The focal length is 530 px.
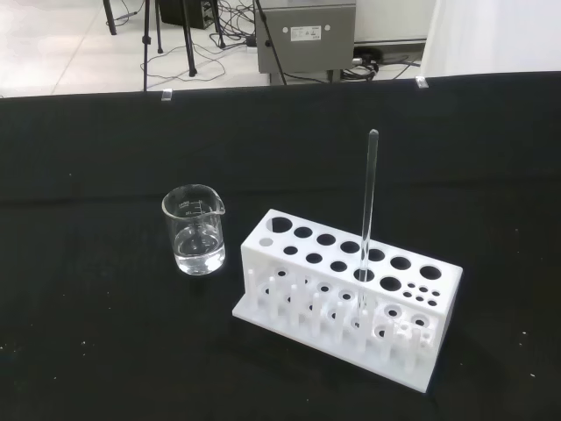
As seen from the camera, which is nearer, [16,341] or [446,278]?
[446,278]

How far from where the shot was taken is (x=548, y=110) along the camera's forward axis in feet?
3.19

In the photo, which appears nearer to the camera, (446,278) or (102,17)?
(446,278)

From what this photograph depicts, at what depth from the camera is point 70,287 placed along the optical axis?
670 mm

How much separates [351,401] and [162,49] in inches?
110.89

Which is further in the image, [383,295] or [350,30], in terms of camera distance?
[350,30]

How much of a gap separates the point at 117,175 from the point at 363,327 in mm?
483

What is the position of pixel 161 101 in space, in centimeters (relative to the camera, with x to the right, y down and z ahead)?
(-23.3, -21.2, 103.2)

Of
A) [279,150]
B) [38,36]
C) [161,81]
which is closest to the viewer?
[279,150]

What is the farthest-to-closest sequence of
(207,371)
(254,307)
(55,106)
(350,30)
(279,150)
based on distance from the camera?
(350,30) → (55,106) → (279,150) → (254,307) → (207,371)

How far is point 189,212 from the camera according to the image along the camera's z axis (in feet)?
2.26

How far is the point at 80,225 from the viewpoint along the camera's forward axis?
29.84 inches

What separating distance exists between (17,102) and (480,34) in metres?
1.22

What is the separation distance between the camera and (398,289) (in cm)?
53.8

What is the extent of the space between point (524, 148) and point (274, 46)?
5.741 ft

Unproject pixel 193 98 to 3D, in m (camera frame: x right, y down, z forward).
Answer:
(-0.173, -0.218, 1.035)

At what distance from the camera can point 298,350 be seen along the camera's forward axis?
59.0cm

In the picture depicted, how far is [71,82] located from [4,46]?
0.69 meters

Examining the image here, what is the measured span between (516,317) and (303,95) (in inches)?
23.20

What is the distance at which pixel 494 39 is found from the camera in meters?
1.48

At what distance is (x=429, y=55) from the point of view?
1861 mm

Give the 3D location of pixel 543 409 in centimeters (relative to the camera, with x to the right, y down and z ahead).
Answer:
(25.7, 19.5, 53.3)

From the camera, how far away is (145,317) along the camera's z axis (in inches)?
24.84
